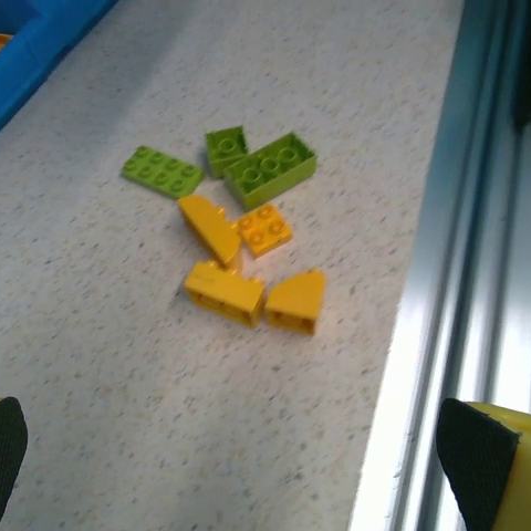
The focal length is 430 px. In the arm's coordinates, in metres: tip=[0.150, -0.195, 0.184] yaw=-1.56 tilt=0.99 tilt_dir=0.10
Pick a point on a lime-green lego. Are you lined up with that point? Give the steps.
Lime-green lego: pixel (284, 163)
Spot straight below the gripper: (271, 474)
Offset right in the picture ≈ 0.020 m
Offset up in the picture ≈ 0.208 m
Picture right, in the arm's axes = (cos(yaw), sin(yaw)) = (cos(-1.56), sin(-1.56)) = (0.011, -1.000)
Picture up, in the arm's axes = (-sin(yaw), cos(yaw)) = (1.000, 0.011)
Move = offset right · picture right + offset up · picture up = 0.020 · (0.011, -1.000) + 0.208 · (1.000, 0.011) = (0.208, -0.018) m
New position = tip + move = (0.150, -0.195) + (0.208, -0.018) = (0.358, -0.213) m
Distance to move = √(0.208² + (-0.018)²) = 0.209 m
Lined up (within 0.02 m)? 0.209 ≥ 0.02, so no
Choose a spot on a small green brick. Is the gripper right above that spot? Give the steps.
Small green brick: pixel (226, 144)
Spot straight below the gripper: (271, 474)
Offset right in the picture ≈ -0.024 m
Offset up in the picture ≈ 0.232 m
Picture right, in the arm's axes = (cos(yaw), sin(yaw)) = (cos(-1.56), sin(-1.56)) = (0.011, -1.000)
Picture up, in the arm's axes = (-sin(yaw), cos(yaw)) = (1.000, 0.011)
Move = offset right · picture right + offset up · picture up = -0.024 · (0.011, -1.000) + 0.232 · (1.000, 0.011) = (0.232, 0.027) m
New position = tip + move = (0.150, -0.195) + (0.232, 0.027) = (0.382, -0.168) m
Distance to move = √(0.232² + 0.027²) = 0.234 m
Lined up (within 0.02 m)? 0.234 ≥ 0.02, so no
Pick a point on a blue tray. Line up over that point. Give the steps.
Blue tray: pixel (45, 27)
Spot straight below the gripper: (271, 474)
Offset right in the picture ≈ -0.189 m
Offset up in the picture ≈ 0.367 m
Picture right, in the arm's axes = (cos(yaw), sin(yaw)) = (cos(-1.56), sin(-1.56)) = (0.011, -1.000)
Picture up, in the arm's axes = (-sin(yaw), cos(yaw)) = (1.000, 0.011)
Move = offset right · picture right + offset up · picture up = -0.189 · (0.011, -1.000) + 0.367 · (1.000, 0.011) = (0.365, 0.193) m
New position = tip + move = (0.150, -0.195) + (0.365, 0.193) = (0.515, -0.002) m
Distance to move = √(0.365² + 0.193²) = 0.413 m
Lined up to begin with (within 0.02 m)? 0.413 ≥ 0.02, so no
